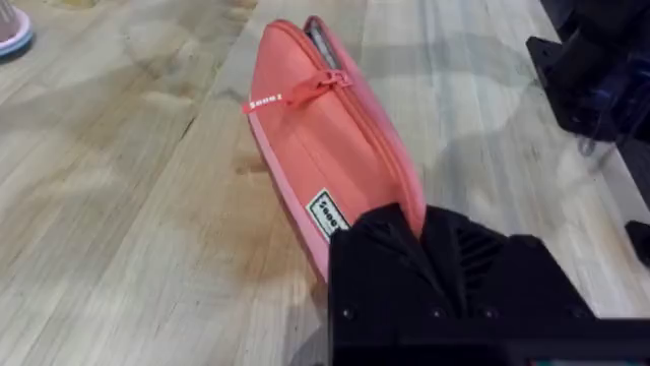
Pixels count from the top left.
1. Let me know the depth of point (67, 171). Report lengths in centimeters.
approx. 26.4 cm
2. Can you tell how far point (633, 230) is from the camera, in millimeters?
approx. 342 mm
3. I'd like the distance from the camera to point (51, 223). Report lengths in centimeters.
approx. 23.8 cm
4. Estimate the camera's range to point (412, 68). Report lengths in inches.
approx. 17.4 in
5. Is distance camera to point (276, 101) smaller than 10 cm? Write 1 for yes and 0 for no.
0
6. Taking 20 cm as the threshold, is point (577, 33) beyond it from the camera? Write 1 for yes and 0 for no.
1
